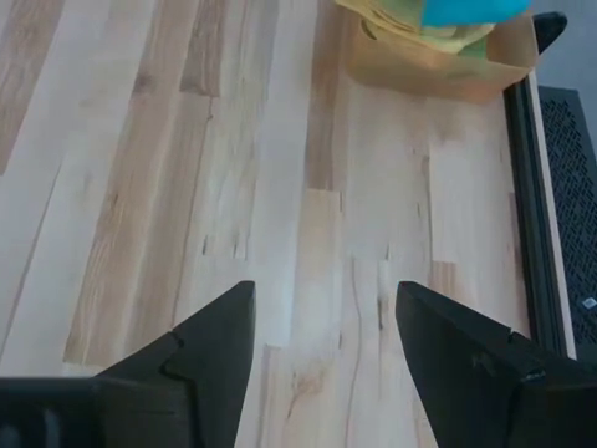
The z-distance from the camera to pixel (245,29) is seventeen inches.
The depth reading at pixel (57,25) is sixteen inches.
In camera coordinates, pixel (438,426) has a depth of three inches.
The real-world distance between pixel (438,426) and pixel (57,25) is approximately nineteen inches.
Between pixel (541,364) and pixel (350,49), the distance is seventeen inches.
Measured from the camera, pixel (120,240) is thirteen inches away.
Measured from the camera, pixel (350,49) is seventeen inches away.
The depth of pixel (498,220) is sixteen inches.
